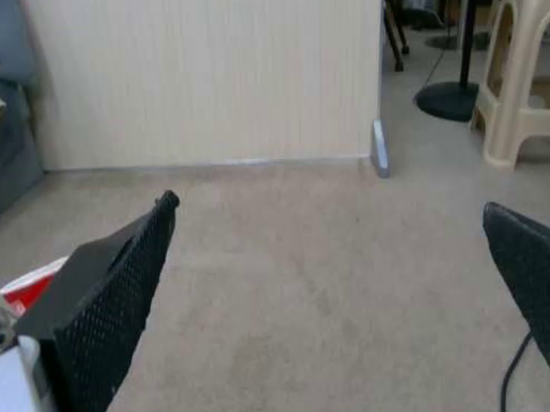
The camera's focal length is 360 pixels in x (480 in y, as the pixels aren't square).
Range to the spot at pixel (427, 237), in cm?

Approx. 89.8 centimeters.

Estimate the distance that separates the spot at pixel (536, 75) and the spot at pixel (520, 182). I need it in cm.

Approx. 45.8 centimeters.

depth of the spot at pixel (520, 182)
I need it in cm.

Approx. 106.0 centimeters.

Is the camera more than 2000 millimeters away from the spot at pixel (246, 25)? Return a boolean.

False

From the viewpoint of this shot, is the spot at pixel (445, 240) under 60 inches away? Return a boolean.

True

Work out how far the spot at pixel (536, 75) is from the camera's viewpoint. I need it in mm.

Approx. 1300 millimeters.

